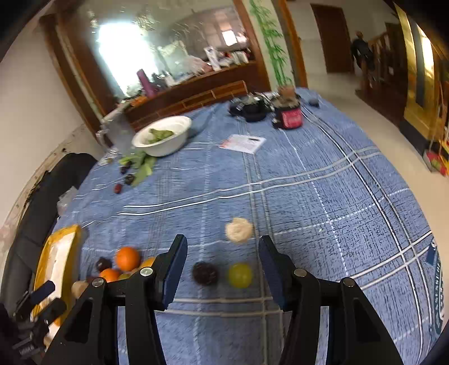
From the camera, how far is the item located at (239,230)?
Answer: roughly 18.8 cm
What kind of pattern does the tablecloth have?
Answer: It is blue-grey with a fine, light pattern all over and a decorative border along its edge.
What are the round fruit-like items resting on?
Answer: A table with a patterned cloth
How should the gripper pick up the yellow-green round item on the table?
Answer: Close the fingers gently around its sides so it isn't squashed and doesn't roll away.
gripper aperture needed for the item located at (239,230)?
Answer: roughly 3.1 cm
